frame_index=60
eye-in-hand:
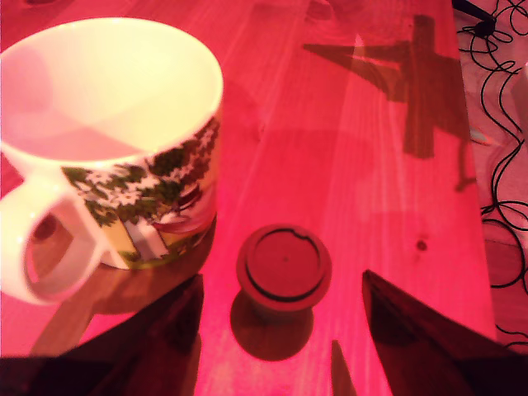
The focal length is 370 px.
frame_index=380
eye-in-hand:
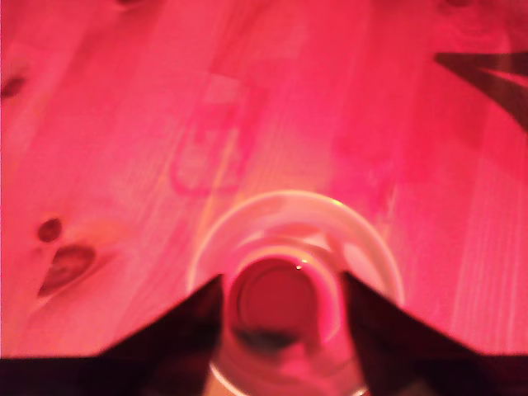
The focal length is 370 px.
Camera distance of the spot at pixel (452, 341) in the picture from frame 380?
approx. 0.084 meters
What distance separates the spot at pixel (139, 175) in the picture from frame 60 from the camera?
approx. 0.117 meters
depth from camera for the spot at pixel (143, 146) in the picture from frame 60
approx. 0.200 meters
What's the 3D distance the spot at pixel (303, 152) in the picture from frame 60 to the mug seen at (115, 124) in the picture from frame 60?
approx. 0.106 meters
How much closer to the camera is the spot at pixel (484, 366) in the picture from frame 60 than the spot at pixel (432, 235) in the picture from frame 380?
0.158 meters
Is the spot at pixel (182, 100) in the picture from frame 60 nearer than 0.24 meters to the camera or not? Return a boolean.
true
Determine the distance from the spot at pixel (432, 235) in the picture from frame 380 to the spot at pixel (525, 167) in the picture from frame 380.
approx. 0.075 meters
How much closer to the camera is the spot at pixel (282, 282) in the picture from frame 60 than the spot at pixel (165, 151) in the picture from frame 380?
0.106 meters
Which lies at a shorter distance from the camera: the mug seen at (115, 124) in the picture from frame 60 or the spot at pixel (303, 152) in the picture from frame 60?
the mug seen at (115, 124) in the picture from frame 60
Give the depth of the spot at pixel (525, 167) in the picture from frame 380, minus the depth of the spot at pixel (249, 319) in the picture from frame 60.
0.069 meters
